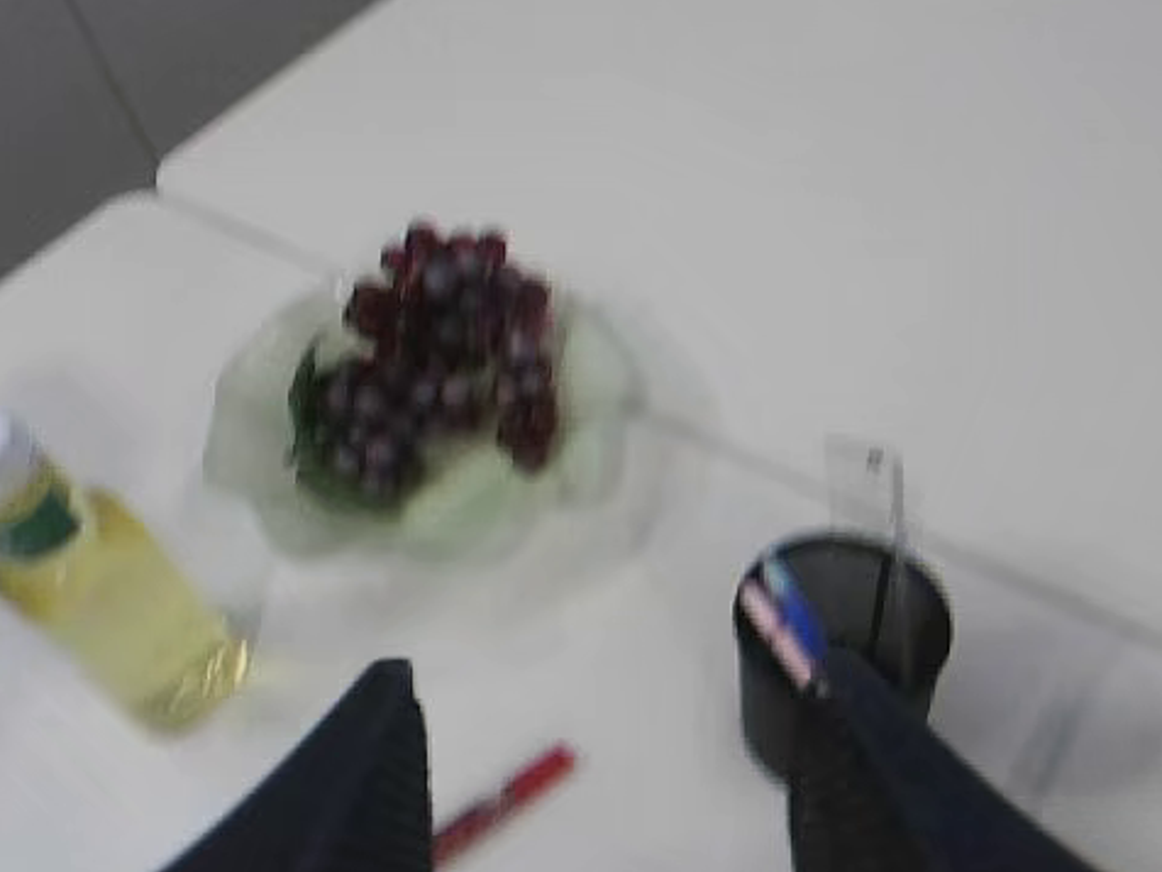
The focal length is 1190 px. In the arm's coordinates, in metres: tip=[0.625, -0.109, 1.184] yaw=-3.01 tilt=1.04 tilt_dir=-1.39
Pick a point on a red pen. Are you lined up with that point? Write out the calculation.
Red pen: at (504, 802)
Going straight down, the gripper lands: below the image
Offset right in the image ≈ -0.070 m
Offset up in the image ≈ 0.121 m
Image right, in the arm's axes = (cos(yaw), sin(yaw)) = (cos(-3.01), sin(-3.01)) = (-0.991, -0.131)
Image up, in the arm's axes = (-sin(yaw), cos(yaw)) = (0.131, -0.991)
Move = offset right × image right + offset up × image up = -0.070 × (-0.991, -0.131) + 0.121 × (0.131, -0.991) = (0.085, -0.111) m
New position = tip + move = (0.625, -0.109) + (0.085, -0.111) = (0.710, -0.220) m
Length of the move = √(0.085² + (-0.111)²) = 0.140 m
Lined up (within 0.02 m)? 0.140 ≥ 0.02, so no
